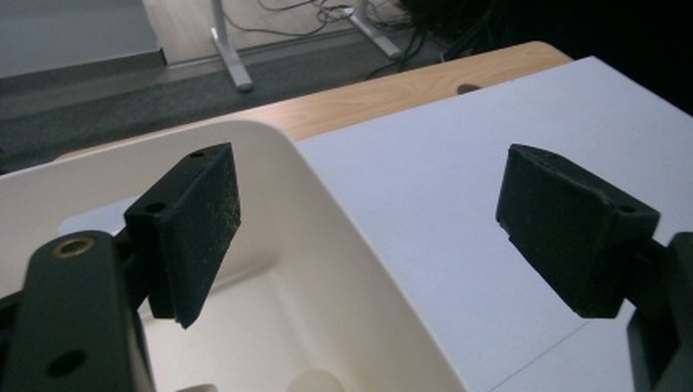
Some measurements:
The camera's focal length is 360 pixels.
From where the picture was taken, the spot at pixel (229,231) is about 9.9 centimetres away.
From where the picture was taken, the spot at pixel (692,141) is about 48.2 centimetres away.
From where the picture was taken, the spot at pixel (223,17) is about 156.2 centimetres away.
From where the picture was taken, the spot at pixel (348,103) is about 49.1 centimetres away.
